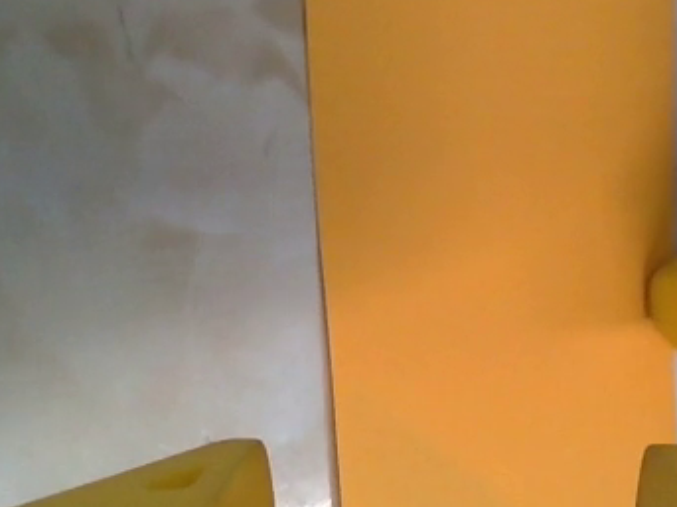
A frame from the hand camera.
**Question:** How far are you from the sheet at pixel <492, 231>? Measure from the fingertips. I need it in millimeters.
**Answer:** Something like 84 mm.

